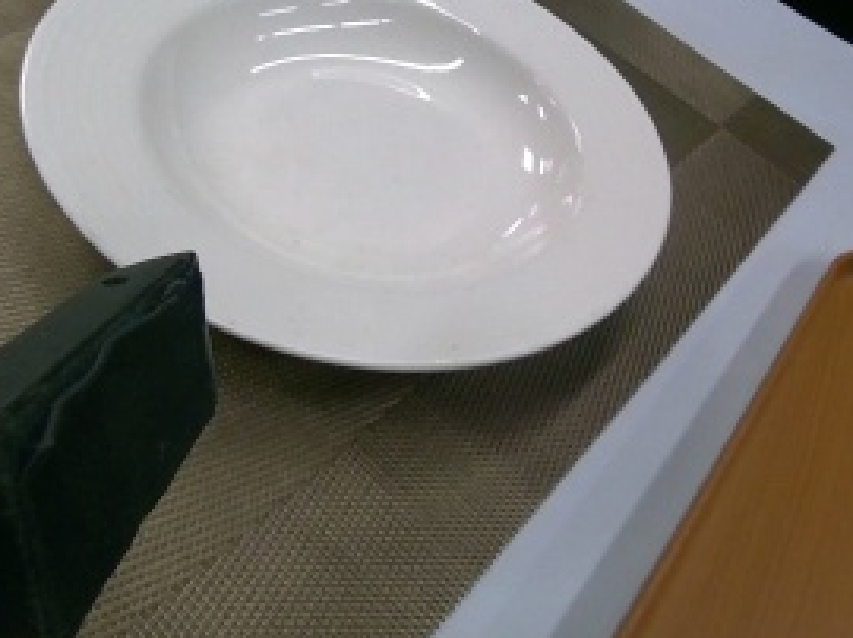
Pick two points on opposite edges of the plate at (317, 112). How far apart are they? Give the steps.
True size ≈ 20.3 cm
Edge pixels: (29, 44), (655, 252)
Size in pixels = √((655 - 29)² + (252 - 44)²) = 660 px
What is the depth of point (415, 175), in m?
0.259
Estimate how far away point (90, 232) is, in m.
0.169
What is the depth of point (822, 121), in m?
0.389
